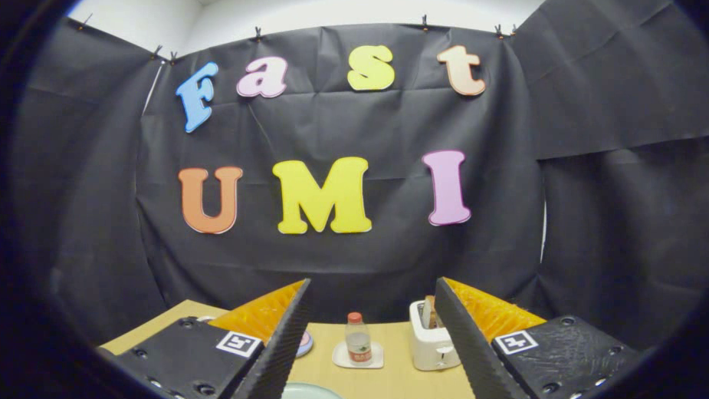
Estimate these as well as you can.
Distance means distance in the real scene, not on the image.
Question: how far apart the spot at column 556, row 212 and the spot at column 556, row 166
Answer: Around 20.3 centimetres

Question: I'd like the distance from the camera to the spot at column 395, row 150.
Answer: Around 85.7 centimetres

Question: What's the camera depth reading for the spot at column 556, row 166?
Answer: Around 69.4 centimetres

Question: Using depth, how far is the spot at column 374, row 261 from the spot at column 208, row 93?
Answer: Around 106.2 centimetres

Question: If I'm looking through this camera, how far away is the spot at column 208, row 93?
Answer: Around 86.5 centimetres

Question: camera to the spot at column 504, row 150 distance pls
Answer: Around 80.0 centimetres

Question: Give the depth of the spot at column 374, row 261 relative to the camera.
Answer: Around 84.8 centimetres

